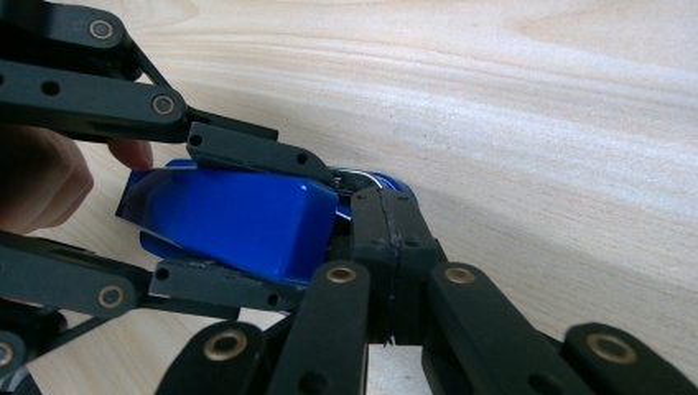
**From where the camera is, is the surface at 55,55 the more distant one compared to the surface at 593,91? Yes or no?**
No

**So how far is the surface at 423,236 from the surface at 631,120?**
8.1 centimeters

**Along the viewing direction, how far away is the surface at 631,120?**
10.5 centimeters

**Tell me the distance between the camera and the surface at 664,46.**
10.7 centimeters

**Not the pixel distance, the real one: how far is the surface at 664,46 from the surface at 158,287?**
15.5 centimeters

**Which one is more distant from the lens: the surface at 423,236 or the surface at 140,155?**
The surface at 140,155

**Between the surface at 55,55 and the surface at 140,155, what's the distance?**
3.5 centimeters

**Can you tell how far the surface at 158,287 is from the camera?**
8.2 centimeters

